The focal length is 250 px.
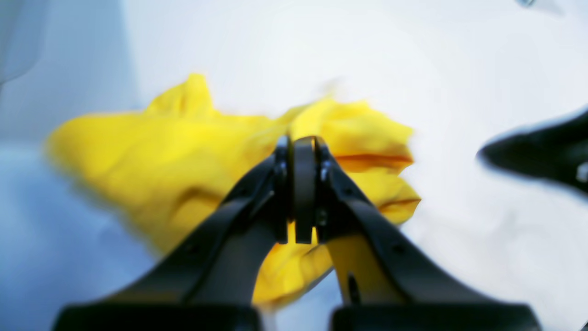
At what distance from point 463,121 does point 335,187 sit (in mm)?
289

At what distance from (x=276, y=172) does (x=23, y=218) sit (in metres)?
0.319

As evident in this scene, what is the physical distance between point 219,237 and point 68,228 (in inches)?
11.07

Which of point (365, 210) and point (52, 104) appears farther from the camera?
point (52, 104)

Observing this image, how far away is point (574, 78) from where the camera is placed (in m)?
0.330

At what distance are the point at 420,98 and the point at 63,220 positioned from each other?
42.2cm

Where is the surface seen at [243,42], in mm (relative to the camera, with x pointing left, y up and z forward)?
(79, 178, 351)

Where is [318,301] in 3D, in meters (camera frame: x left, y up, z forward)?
(-0.017, -0.119, 0.222)

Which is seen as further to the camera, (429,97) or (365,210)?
(429,97)

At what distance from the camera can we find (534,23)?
14.73 inches

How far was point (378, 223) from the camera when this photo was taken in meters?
0.071

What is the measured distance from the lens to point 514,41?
14.09 inches

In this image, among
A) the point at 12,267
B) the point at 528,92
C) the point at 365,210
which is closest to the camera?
the point at 365,210

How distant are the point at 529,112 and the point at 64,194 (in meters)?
0.546

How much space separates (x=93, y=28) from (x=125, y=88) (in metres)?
0.138

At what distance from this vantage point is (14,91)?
312 mm

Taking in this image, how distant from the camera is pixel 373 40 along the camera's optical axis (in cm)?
35.7

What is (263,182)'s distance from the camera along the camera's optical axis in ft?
0.301

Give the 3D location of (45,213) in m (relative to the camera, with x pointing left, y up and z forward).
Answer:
(0.261, -0.047, 0.253)

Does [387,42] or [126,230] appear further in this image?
[387,42]

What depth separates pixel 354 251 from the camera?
0.244 feet

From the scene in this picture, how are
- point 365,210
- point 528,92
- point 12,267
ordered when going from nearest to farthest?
point 365,210, point 12,267, point 528,92

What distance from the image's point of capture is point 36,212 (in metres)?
0.253
